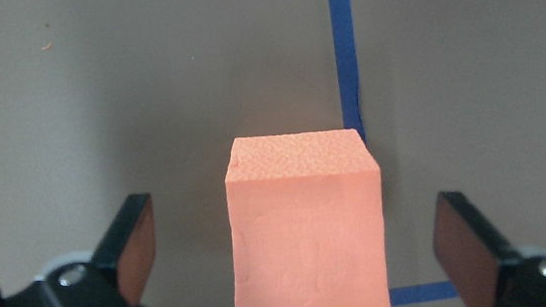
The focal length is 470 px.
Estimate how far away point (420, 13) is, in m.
0.220
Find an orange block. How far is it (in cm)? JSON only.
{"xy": [303, 191], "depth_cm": 16.2}
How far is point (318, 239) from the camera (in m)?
0.163
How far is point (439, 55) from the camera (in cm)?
22.2
